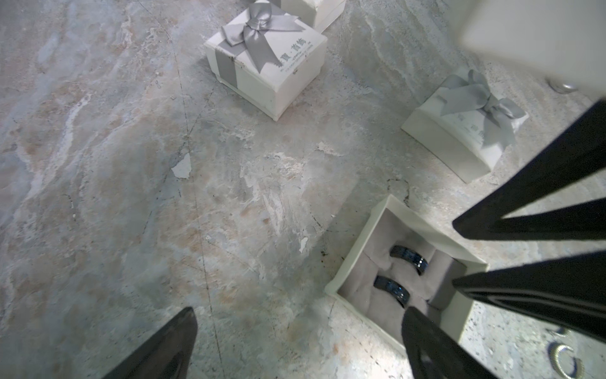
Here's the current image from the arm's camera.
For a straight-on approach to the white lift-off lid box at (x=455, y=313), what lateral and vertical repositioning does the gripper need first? 105mm right and 44mm down to line up with the white lift-off lid box at (x=455, y=313).
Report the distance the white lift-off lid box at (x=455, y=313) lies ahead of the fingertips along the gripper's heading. About 31mm, forward only.
